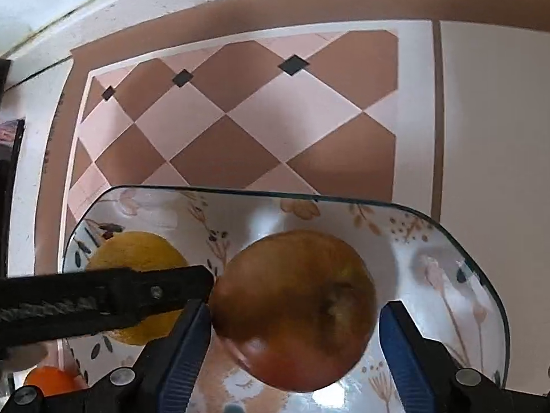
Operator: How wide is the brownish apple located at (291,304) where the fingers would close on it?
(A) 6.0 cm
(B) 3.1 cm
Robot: (A)
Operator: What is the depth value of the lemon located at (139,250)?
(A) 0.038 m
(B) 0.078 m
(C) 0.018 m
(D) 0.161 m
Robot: (D)
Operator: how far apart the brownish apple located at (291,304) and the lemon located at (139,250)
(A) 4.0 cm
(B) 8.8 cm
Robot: (B)
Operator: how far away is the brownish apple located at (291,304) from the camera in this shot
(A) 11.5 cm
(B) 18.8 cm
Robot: (A)
